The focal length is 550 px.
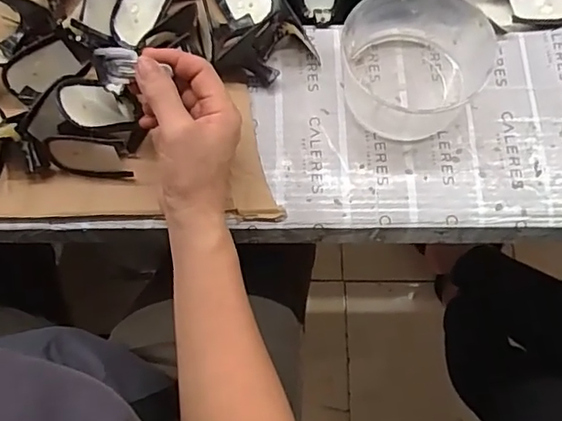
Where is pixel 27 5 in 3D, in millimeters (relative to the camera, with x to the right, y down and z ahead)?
(-217, -176, 461)

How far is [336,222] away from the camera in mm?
448

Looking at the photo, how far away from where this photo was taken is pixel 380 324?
1.242 m

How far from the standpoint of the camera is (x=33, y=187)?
44.8 cm

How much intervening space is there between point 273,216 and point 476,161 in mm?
175

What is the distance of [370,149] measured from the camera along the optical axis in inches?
18.37

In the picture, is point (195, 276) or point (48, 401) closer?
point (48, 401)

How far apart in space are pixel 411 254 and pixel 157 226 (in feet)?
2.904

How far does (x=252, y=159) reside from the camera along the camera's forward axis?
0.455m

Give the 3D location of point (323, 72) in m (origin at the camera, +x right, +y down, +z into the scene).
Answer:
(0.037, -0.122, 0.487)

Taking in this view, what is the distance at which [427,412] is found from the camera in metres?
1.185

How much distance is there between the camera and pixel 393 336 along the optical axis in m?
1.235

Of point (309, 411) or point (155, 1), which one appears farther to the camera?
point (309, 411)

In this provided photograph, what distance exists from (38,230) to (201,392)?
19.7 cm

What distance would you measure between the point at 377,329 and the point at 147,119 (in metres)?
0.938

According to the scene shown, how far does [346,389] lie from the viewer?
1207mm

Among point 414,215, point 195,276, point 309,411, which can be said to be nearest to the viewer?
point 195,276

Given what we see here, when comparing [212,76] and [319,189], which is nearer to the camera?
[212,76]

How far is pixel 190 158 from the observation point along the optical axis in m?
0.371

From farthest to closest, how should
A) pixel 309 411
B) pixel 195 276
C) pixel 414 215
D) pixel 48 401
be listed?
pixel 309 411, pixel 414 215, pixel 195 276, pixel 48 401

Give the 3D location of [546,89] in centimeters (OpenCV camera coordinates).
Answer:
(23.1, -10.6, 48.5)

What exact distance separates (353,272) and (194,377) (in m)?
0.902

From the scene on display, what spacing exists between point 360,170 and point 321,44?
12.7cm
